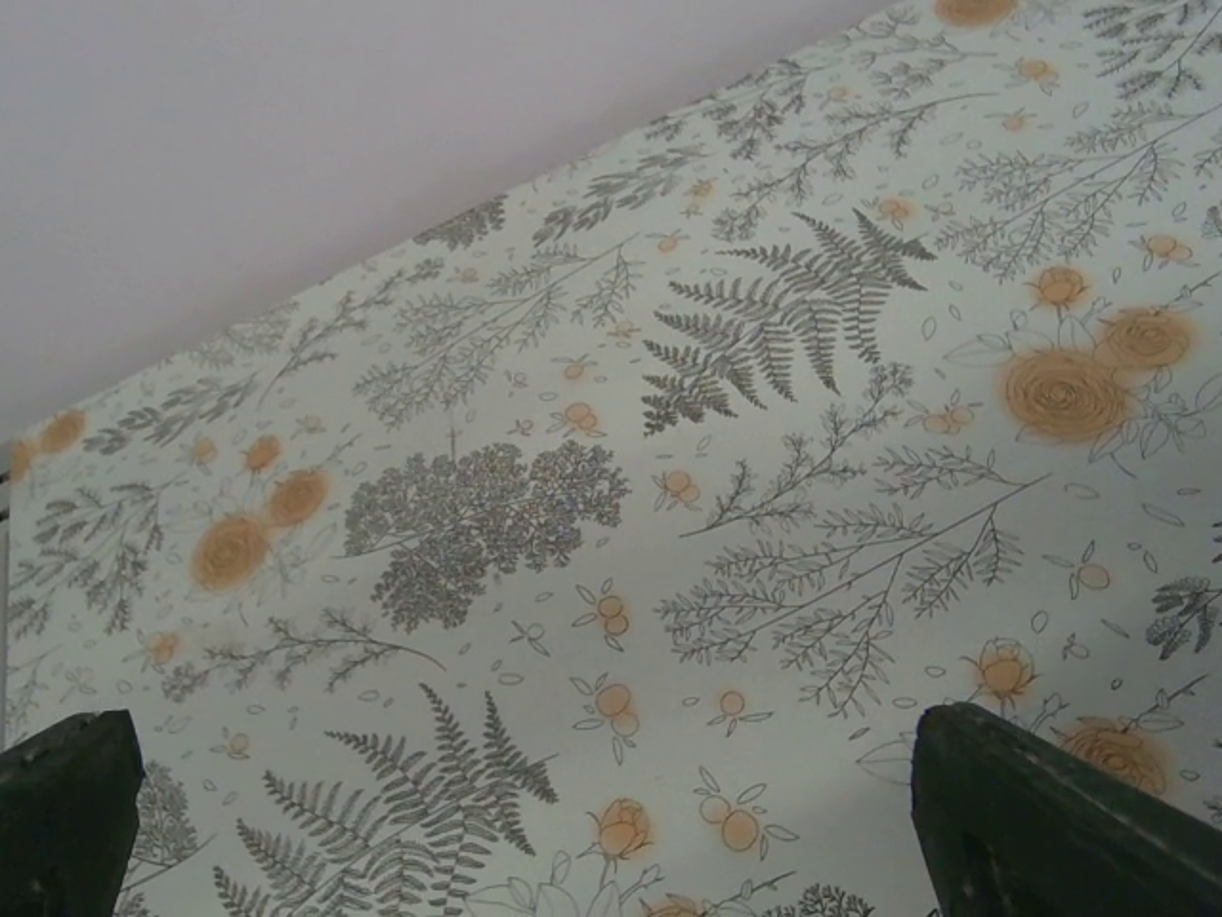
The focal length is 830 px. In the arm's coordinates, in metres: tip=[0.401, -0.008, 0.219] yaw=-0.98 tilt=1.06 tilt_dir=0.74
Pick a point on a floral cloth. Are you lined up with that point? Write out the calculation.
Floral cloth: pixel (741, 457)
Where the gripper would land, going straight down: below the picture
Offset right in the picture ≈ 0.041 m
Offset up in the picture ≈ 0.171 m
Picture right, in the arm's axes = (cos(yaw), sin(yaw)) = (cos(-0.98), sin(-0.98)) = (0.557, -0.830)
Picture up, in the arm's axes = (-sin(yaw), cos(yaw)) = (0.830, 0.557)
Move = offset right × picture right + offset up × picture up = 0.041 × (0.557, -0.830) + 0.171 × (0.830, 0.557) = (0.165, 0.061) m
Goal = tip + move = (0.401, -0.008) + (0.165, 0.061) = (0.566, 0.053) m
Distance to move = √(0.165² + 0.061²) = 0.176 m
Lined up (within 0.02 m)? 0.176 ≥ 0.02, so no
